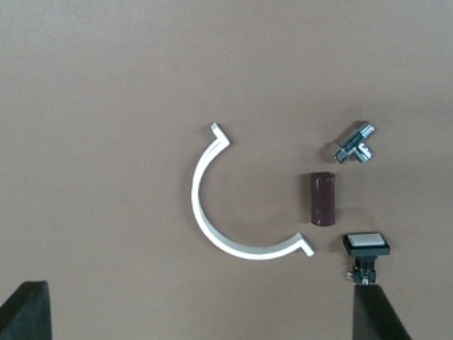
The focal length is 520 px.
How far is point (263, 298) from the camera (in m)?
0.658
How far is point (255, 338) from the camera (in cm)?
66.6
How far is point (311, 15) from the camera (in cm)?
60.8
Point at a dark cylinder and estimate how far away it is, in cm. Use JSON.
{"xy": [323, 182], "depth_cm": 61.6}
